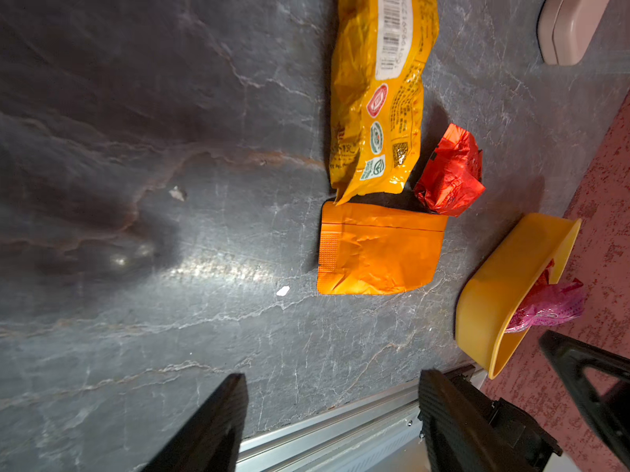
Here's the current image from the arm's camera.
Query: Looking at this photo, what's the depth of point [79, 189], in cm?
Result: Approximately 9.7cm.
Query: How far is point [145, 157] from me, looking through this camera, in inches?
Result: Around 4.1in.
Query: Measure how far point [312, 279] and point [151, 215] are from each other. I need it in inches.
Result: It's about 3.9in.
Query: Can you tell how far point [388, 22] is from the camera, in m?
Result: That's 0.104m.
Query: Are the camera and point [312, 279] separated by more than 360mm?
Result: no
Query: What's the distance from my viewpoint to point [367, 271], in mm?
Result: About 169mm from the camera.
